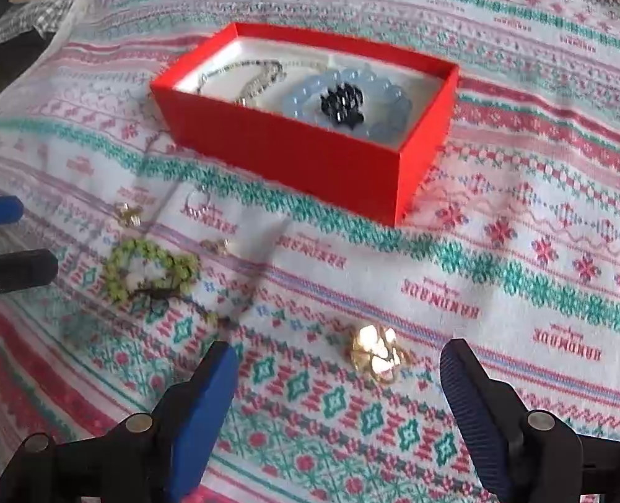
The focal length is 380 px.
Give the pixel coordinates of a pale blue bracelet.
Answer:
(398, 110)

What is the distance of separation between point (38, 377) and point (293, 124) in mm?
203

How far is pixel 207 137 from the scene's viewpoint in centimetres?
23.7

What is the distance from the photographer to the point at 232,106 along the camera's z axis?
0.195 metres

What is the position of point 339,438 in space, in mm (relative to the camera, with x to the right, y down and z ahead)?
(12, 80, 149)

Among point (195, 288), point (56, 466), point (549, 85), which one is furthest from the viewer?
point (549, 85)

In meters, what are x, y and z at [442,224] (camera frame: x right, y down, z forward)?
(0.072, -0.015, 0.198)

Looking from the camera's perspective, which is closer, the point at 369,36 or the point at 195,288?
the point at 195,288

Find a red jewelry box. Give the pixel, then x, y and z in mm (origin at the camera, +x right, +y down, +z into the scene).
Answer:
(301, 148), at (-5, -53, 193)

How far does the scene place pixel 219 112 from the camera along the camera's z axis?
20.7 centimetres

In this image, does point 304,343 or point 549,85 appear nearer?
point 304,343

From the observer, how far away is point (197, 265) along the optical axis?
0.212 meters

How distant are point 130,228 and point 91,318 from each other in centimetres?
6.7

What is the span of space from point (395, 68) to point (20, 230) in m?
0.310

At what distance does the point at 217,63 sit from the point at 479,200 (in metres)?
0.209

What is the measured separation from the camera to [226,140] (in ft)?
0.745

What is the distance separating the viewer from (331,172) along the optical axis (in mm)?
195

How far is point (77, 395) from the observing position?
6.50 inches

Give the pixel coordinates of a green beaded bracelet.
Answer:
(147, 268)

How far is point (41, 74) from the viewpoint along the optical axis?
0.381 meters
